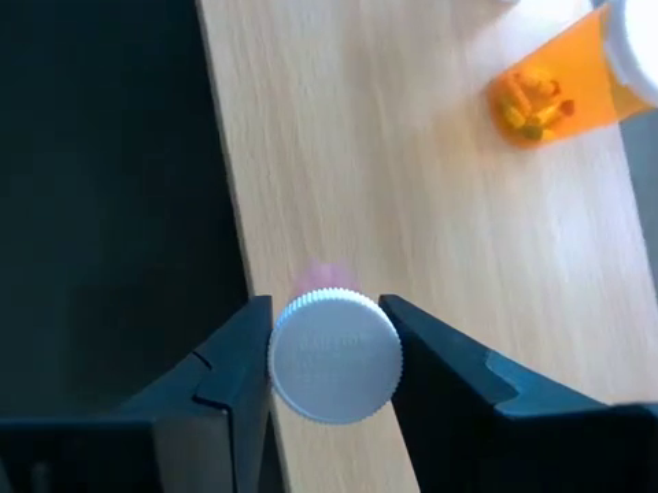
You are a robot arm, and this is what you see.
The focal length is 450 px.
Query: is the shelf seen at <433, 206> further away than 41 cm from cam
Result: no
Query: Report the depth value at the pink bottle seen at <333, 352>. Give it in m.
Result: 0.089 m
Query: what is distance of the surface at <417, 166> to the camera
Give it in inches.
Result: 7.7 in
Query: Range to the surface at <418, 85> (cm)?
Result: 19.8 cm
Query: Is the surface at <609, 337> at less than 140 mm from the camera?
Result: no
